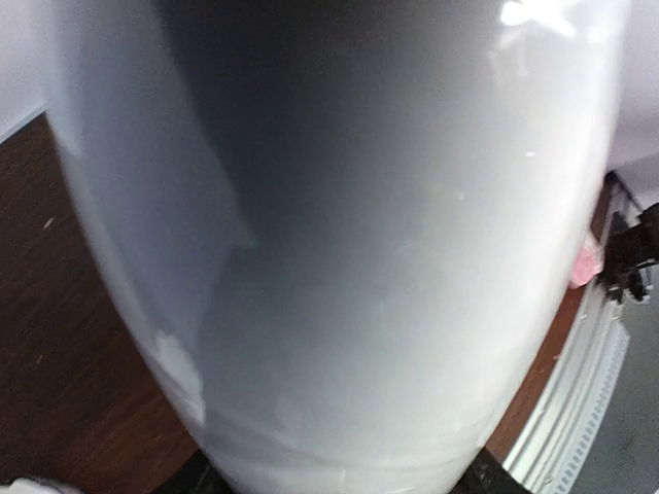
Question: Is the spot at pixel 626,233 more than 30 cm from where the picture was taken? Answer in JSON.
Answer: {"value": true}

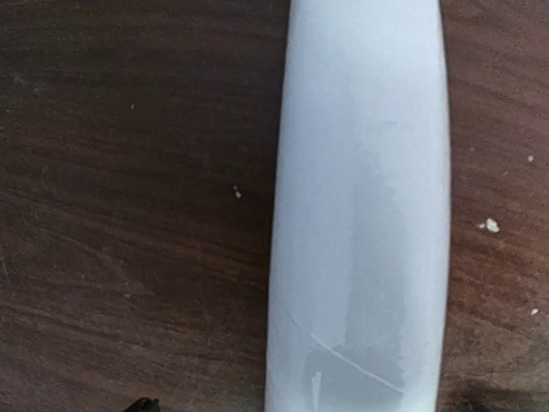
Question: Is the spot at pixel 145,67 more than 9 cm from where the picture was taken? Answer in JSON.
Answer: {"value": true}

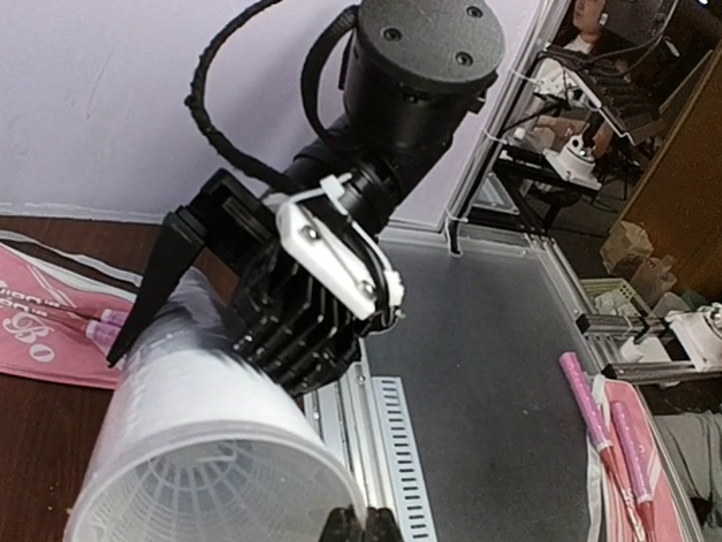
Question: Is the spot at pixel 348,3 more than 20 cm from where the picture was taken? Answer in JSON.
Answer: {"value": true}

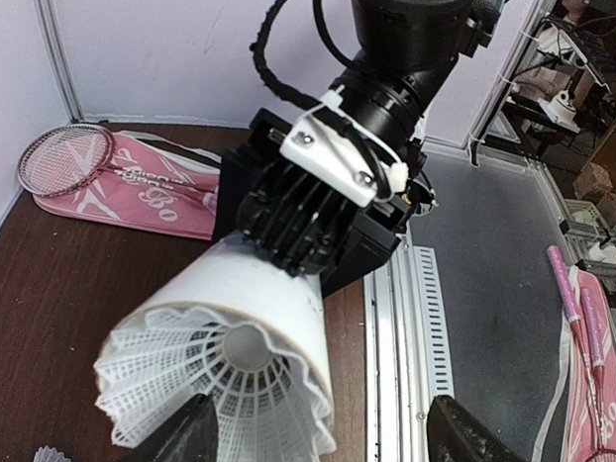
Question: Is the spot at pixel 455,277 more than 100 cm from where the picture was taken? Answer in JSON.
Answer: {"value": false}

